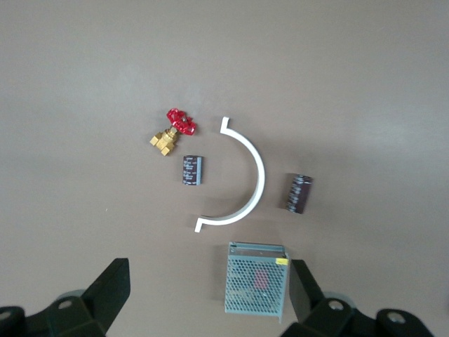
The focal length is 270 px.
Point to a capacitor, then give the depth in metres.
[298, 193], 0.441 meters
